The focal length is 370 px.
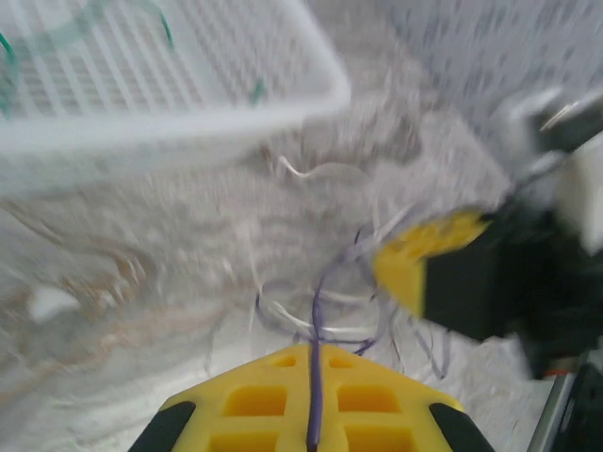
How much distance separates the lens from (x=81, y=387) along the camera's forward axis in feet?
0.613

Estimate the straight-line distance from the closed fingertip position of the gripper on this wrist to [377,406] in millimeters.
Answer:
25

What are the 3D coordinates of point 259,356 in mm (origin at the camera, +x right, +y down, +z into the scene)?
(-30, 85, 241)

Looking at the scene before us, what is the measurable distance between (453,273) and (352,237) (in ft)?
0.515

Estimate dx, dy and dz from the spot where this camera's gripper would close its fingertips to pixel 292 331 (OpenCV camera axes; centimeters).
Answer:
(-1.1, 3.9, 16.8)

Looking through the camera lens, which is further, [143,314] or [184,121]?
[143,314]

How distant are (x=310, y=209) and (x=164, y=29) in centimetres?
20.8

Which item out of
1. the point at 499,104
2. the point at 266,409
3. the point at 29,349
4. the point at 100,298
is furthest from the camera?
the point at 499,104

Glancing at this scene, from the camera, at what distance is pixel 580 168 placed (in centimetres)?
15.6

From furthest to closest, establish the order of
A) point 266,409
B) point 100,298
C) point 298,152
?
1. point 298,152
2. point 100,298
3. point 266,409

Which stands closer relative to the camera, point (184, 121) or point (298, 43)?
point (184, 121)

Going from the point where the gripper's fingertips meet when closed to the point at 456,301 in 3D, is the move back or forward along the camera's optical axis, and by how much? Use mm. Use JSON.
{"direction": "forward", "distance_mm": 92}

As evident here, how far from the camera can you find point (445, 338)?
0.333 meters

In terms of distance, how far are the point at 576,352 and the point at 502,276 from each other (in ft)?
0.140

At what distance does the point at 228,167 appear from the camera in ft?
0.986

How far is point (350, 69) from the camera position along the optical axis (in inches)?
18.71

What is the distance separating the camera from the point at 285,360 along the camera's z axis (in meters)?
0.081

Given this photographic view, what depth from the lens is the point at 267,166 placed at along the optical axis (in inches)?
12.70

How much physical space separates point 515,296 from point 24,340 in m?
0.246

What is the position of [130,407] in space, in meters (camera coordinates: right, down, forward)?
(-0.093, 0.096, 0.193)

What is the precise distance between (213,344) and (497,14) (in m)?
0.623

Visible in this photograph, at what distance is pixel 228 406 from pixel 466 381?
0.317m

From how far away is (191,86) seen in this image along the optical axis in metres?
0.312

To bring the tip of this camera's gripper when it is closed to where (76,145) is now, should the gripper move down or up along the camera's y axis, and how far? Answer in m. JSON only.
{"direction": "up", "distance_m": 0.066}

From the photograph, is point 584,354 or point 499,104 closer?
point 584,354

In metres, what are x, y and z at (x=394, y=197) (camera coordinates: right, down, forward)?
(0.094, -0.031, 0.394)

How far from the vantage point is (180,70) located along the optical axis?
1.032 ft
